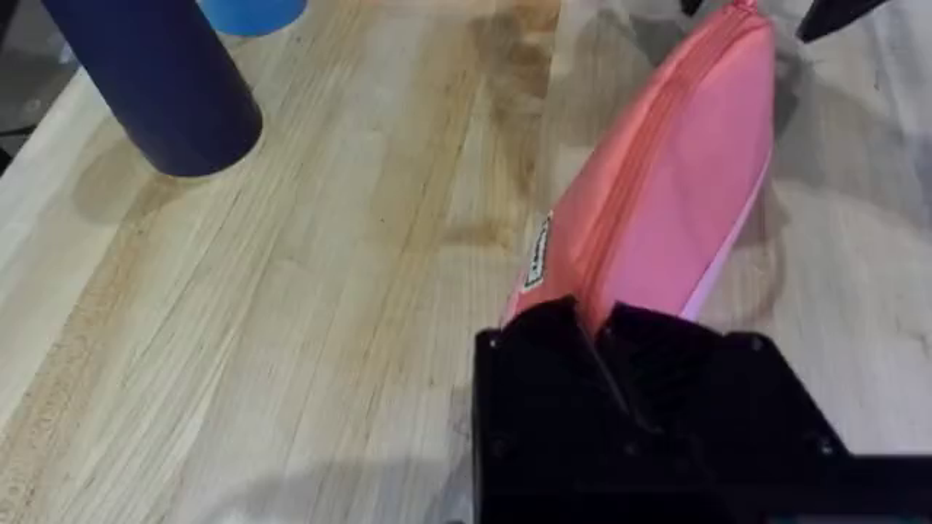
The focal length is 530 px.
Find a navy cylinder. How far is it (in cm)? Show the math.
Position in the image: (147, 48)
Endpoints: (107, 101), (215, 33)
Size in pixels = √((215 - 107)² + (101 - 33)²) = 128 px
True size ≈ 6.7 cm
Distance from the camera = focal length × true size / size in pixels = 530 × 6.7 / 128 = 27.7 cm
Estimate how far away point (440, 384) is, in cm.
26.3
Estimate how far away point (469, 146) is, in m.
0.331
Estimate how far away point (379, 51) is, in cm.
36.9
